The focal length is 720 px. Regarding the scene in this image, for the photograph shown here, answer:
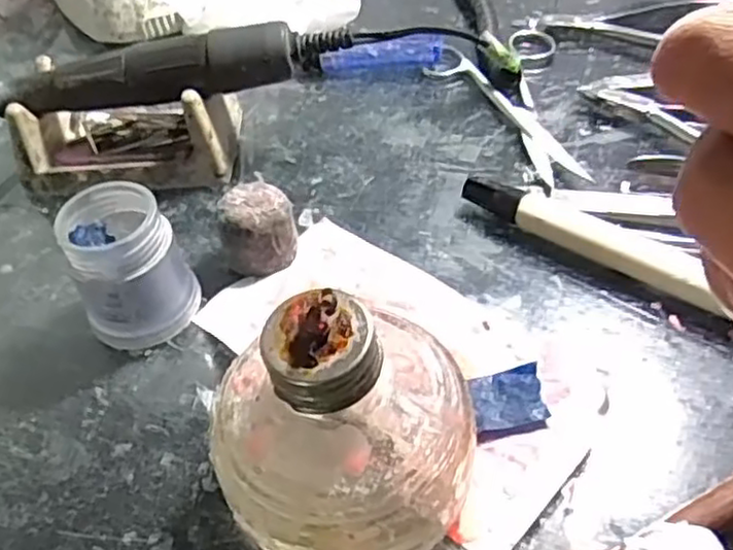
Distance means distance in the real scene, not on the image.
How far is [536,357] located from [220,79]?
0.595 ft

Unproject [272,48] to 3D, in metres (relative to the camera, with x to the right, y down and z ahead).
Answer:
(-0.041, -0.098, 0.311)

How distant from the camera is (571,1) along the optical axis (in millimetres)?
430

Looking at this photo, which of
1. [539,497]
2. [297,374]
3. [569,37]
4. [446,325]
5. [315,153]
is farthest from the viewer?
[569,37]

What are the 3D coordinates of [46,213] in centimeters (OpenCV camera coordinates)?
(-15.1, -2.9, 33.4)

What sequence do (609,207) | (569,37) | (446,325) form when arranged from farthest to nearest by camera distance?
(569,37) > (609,207) > (446,325)

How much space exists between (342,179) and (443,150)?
0.168ft

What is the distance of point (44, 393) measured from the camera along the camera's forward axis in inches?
10.46

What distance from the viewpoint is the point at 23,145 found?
32.5 centimetres

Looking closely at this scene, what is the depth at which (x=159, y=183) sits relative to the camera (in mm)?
337

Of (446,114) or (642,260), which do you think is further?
(446,114)

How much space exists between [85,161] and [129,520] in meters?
0.183

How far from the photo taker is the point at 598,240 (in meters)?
0.282

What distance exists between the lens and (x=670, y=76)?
0.135 meters

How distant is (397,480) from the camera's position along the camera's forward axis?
0.186 meters

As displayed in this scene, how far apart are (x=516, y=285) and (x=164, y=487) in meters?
0.149

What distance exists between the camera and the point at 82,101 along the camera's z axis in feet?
1.072

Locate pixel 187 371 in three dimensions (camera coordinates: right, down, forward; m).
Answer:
(-0.067, 0.036, 0.267)

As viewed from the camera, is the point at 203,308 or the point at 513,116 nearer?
the point at 203,308

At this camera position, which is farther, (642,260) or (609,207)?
(609,207)

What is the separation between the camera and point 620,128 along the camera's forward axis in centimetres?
34.5

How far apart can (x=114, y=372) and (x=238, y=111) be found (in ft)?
0.521

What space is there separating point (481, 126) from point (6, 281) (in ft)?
0.758
